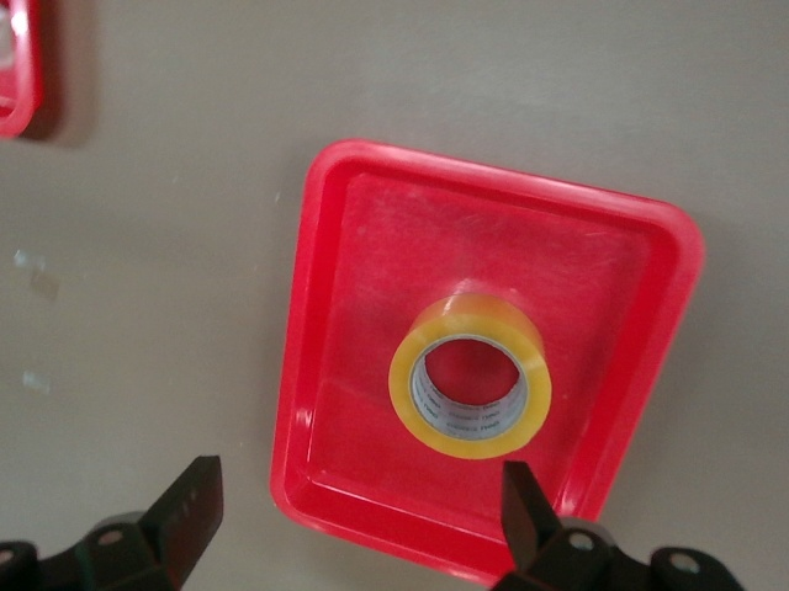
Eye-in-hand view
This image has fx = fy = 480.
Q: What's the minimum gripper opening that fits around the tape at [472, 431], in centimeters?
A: 10.9 centimeters
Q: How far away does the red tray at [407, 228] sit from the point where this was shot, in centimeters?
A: 35.6 centimeters
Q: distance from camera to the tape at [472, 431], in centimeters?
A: 35.0 centimeters
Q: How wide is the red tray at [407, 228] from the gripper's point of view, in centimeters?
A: 26.3 centimeters
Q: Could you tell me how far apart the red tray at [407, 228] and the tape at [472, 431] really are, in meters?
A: 0.158 meters
